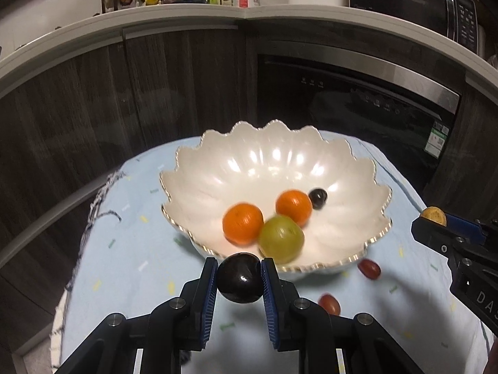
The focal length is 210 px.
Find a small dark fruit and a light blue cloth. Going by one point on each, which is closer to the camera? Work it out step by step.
Small dark fruit: at (238, 273), depth ≈ 10.7 cm
Light blue cloth: at (137, 262), depth ≈ 22.9 cm
Depths: 10.7 < 22.9
Closer to the camera: small dark fruit
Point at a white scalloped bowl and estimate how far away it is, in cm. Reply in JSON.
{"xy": [250, 164], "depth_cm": 34.1}
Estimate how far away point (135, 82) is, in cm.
38.9
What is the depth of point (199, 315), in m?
0.070
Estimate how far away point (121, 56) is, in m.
0.325
